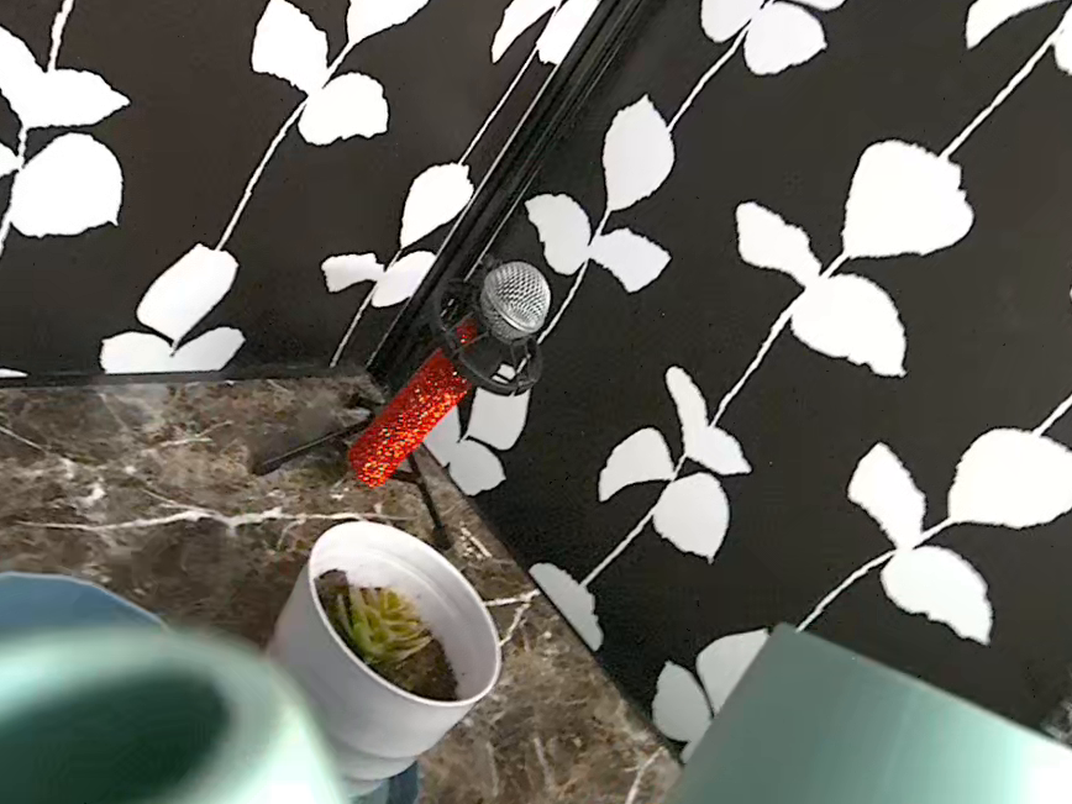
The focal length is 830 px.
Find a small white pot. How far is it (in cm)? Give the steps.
Location: (377, 718)
Edges: (321, 536), (440, 738)
Size in pixels = √((440 − 321)² + (738 − 536)²) = 234 px
Actual size ≈ 12.9 cm
Distance from the camera = focal length × actual size ÷ size in pixels = 830 × 12.9 ÷ 234 = 45.8 cm
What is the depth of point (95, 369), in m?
0.690
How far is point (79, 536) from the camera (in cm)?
53.9
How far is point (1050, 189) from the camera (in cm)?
66.9
